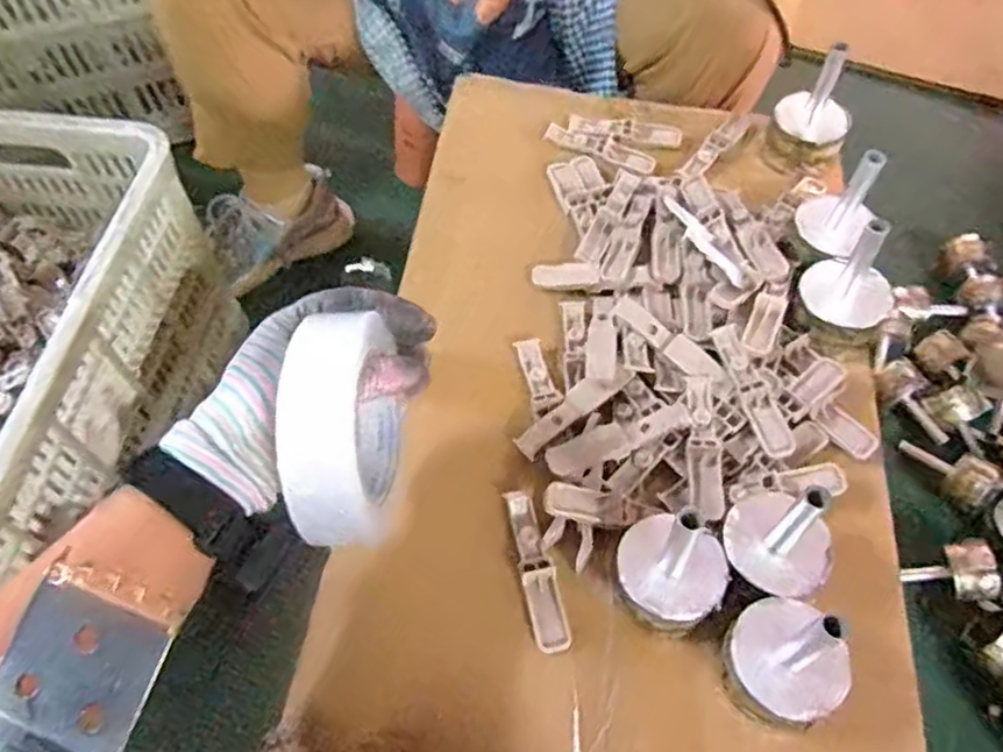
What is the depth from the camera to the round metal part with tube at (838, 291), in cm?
49.4
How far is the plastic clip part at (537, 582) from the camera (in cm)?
44.0
